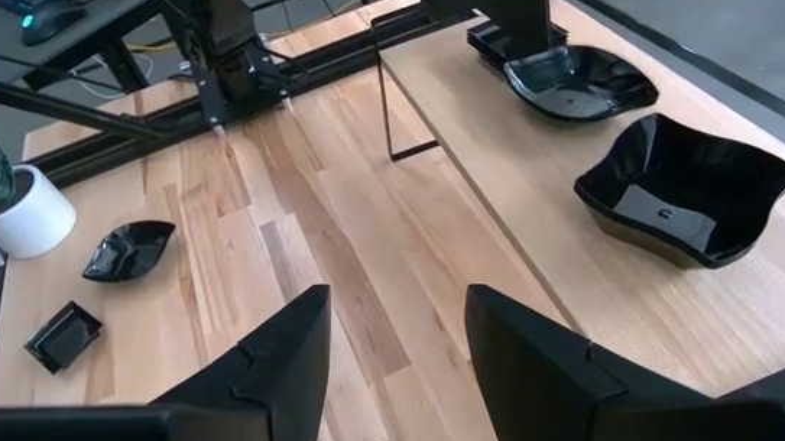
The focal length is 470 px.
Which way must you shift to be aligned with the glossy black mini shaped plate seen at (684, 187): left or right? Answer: Right.
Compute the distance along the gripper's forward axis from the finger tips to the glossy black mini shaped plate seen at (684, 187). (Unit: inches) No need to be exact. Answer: 7 inches.
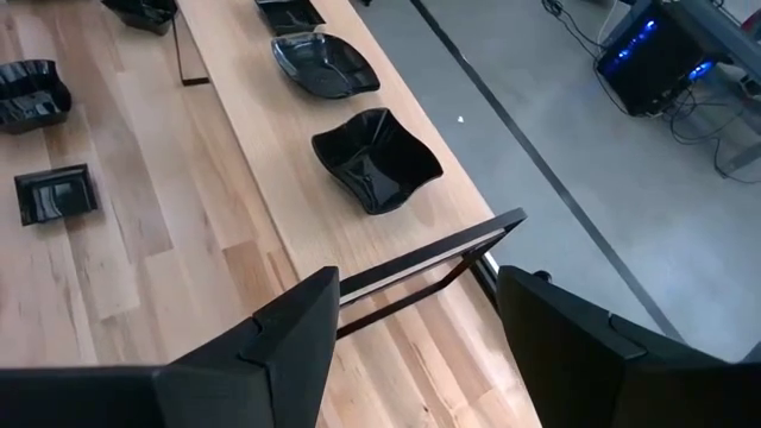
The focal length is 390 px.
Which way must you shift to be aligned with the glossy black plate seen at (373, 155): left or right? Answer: Left.
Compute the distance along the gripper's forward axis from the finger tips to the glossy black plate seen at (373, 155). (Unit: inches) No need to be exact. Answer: 10 inches.
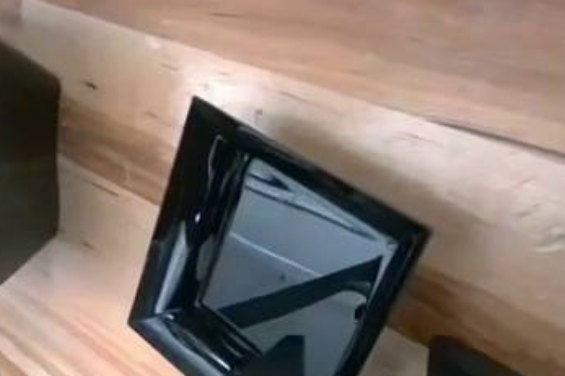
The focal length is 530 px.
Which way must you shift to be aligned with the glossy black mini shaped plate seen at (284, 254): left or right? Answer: Left.
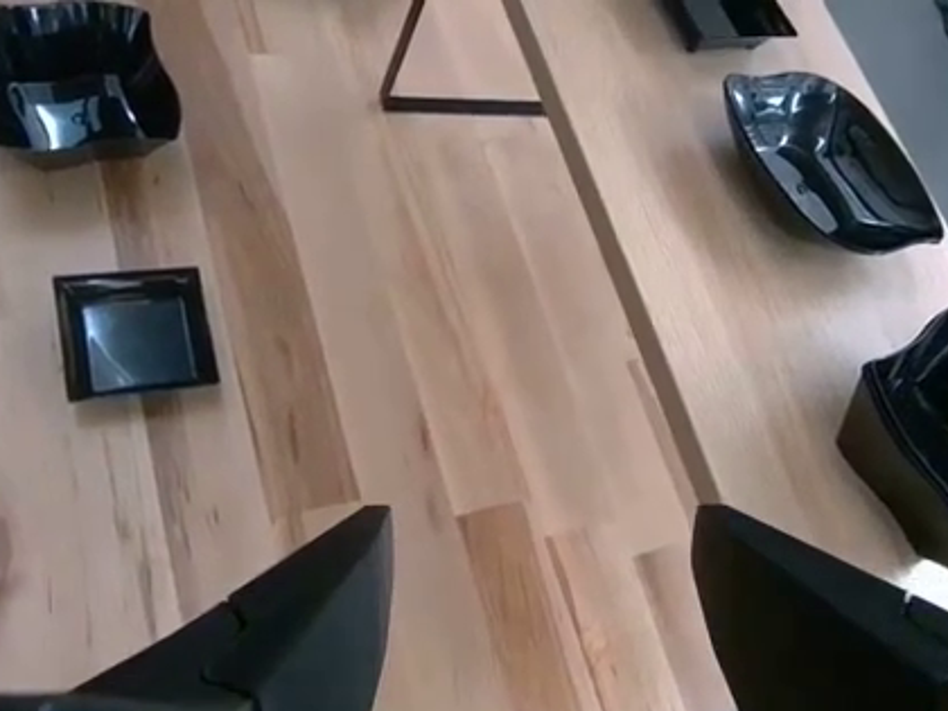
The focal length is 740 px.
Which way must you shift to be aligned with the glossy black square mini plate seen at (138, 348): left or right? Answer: Left.
